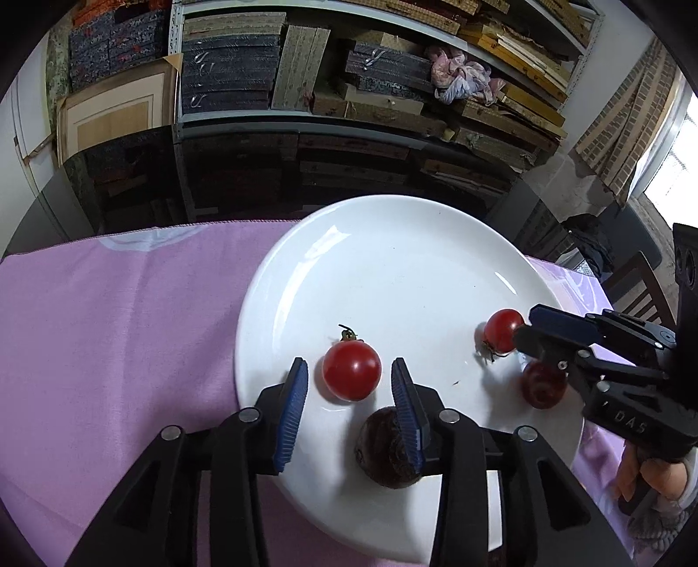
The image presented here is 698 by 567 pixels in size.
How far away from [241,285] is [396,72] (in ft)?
3.741

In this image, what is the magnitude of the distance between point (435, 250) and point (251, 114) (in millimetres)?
1105

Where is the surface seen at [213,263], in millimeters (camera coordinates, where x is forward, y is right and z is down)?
(180, -102, -25)

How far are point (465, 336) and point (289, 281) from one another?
13.1 centimetres

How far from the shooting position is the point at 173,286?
0.162 metres

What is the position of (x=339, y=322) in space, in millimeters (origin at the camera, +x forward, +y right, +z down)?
(166, -7, 16)

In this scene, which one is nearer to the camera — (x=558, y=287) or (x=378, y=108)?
(x=558, y=287)

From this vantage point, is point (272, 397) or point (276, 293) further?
point (276, 293)

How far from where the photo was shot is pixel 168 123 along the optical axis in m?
0.672

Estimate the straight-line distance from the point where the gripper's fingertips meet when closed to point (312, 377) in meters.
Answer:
0.026

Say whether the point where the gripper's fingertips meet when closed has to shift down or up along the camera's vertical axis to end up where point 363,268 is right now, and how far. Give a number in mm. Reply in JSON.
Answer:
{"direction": "up", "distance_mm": 55}

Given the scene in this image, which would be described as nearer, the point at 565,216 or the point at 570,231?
the point at 570,231

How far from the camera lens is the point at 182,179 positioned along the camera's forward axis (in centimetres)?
22.6

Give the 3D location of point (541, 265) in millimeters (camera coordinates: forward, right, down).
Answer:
(286, 250, -41)

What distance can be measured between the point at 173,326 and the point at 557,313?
0.258 metres

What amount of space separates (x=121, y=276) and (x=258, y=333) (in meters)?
0.142

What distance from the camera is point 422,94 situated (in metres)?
0.895

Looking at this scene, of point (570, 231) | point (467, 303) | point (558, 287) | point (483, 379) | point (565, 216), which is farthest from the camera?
point (565, 216)

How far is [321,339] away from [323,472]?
0.250ft

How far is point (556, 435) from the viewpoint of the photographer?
0.136 meters

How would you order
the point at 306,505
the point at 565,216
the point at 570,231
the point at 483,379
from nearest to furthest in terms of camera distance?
1. the point at 306,505
2. the point at 483,379
3. the point at 570,231
4. the point at 565,216

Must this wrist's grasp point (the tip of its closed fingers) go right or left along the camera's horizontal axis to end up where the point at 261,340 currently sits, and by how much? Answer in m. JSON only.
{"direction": "left", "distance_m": 0.044}

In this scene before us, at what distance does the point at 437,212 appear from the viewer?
0.216m

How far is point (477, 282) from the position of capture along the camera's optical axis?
0.217m

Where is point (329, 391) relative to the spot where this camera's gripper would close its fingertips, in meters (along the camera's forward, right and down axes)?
(0.010, -0.011, 0.017)

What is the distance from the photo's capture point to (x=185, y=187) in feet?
0.721

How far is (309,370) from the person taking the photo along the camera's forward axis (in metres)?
0.144
